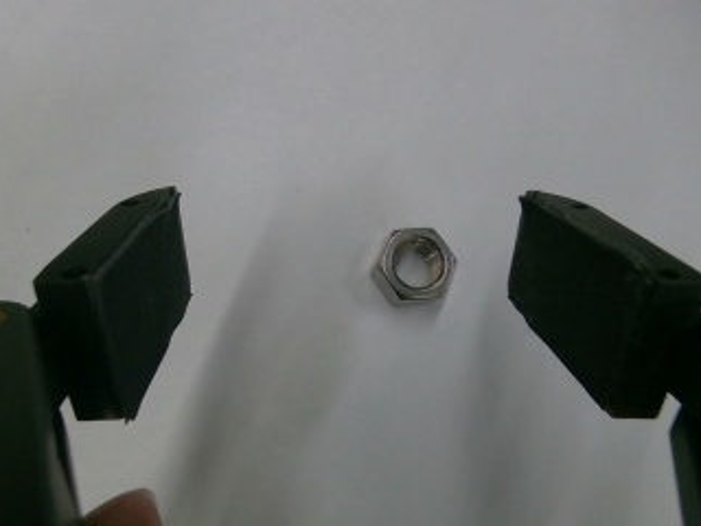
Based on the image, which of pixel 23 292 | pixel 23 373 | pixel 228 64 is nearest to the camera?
pixel 23 373

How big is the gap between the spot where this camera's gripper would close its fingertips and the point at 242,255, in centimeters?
4.5

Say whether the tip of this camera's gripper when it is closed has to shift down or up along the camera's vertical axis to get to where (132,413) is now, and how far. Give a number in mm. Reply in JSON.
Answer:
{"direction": "down", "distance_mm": 31}

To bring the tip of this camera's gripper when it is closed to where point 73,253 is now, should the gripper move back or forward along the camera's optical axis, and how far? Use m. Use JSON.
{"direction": "back", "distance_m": 0.030}

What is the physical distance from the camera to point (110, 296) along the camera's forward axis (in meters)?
0.074

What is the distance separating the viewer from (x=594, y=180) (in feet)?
0.528

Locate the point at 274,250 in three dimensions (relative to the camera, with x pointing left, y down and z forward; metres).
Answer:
(0.023, -0.004, 0.142)

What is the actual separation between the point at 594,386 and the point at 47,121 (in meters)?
0.163

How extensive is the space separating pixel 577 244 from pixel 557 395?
7.0 cm

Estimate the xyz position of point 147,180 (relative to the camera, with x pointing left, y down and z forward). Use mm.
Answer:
(62, -25, 142)

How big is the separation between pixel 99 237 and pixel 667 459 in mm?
164

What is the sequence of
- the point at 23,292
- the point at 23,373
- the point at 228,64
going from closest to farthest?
the point at 23,373, the point at 23,292, the point at 228,64

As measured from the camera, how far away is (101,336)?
73 mm

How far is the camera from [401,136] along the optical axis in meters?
0.155

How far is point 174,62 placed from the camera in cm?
15.1

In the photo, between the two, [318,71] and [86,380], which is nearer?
[86,380]

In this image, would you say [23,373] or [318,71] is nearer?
[23,373]

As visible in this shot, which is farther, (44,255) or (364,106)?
(364,106)

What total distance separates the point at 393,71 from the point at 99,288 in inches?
4.88

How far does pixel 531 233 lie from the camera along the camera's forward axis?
0.349 feet

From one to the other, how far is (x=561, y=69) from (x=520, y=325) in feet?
0.300

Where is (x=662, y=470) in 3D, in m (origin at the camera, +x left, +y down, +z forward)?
(-0.091, 0.061, 0.144)

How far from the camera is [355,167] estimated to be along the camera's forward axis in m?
0.151

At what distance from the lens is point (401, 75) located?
6.30 inches

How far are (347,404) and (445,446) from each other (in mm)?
30

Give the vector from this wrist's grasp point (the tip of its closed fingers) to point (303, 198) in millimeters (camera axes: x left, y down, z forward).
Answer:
(13, -15, 39)

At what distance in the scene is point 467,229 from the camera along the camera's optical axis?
15.1 centimetres
